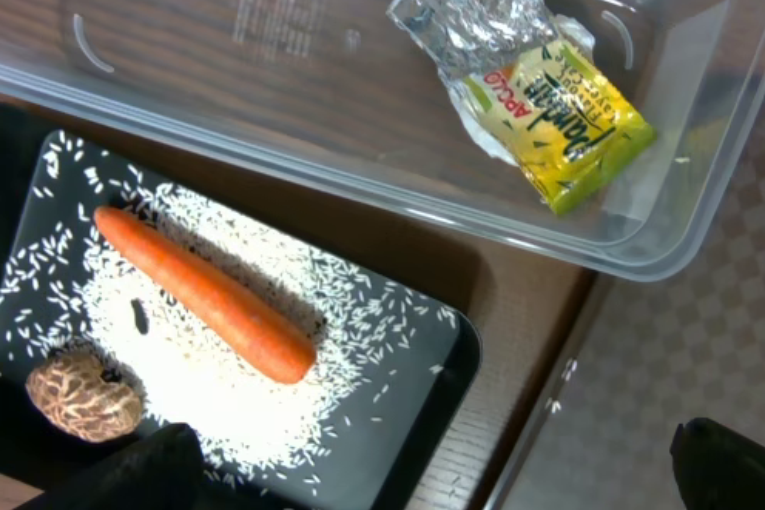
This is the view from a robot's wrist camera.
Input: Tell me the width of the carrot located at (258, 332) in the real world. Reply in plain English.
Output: 2.5 cm wide.
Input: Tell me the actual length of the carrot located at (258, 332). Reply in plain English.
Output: About 13.9 cm, I think.
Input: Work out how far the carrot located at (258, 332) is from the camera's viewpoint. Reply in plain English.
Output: Somewhere near 26.1 cm.
